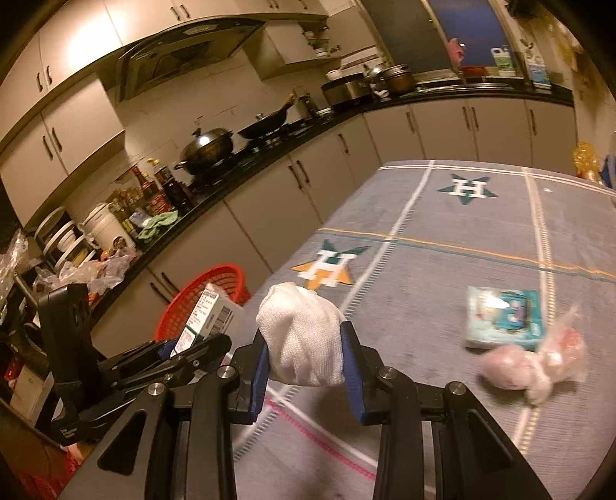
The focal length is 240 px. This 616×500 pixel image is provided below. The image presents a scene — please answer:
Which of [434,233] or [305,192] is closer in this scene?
[434,233]

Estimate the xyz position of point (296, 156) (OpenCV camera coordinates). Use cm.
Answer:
(-3.3, -53.2, 106.1)

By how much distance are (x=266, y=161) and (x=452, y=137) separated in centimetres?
109.1

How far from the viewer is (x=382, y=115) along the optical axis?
4.097 ft

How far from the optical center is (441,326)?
182 millimetres

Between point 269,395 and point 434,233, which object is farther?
point 434,233

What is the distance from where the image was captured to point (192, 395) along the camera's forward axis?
66mm

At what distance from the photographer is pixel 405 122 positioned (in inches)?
46.45

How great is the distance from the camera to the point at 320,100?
171.6 cm

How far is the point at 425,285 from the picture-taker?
0.223 meters

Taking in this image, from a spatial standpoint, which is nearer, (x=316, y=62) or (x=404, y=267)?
(x=404, y=267)

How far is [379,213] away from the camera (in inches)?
13.99

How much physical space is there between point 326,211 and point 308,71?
146.3 cm

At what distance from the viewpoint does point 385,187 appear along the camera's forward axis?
410 millimetres

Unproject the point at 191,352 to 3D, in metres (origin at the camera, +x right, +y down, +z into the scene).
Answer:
(-0.087, 0.068, 0.161)

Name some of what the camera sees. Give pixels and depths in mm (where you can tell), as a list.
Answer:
- cloth [443, 216]: 287 mm
- crumpled pink plastic bag [534, 361]
- white gauze wad [300, 334]: 113 mm
- carton [208, 311]: 185 mm

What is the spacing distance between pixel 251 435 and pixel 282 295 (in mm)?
155

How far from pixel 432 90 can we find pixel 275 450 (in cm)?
176.2
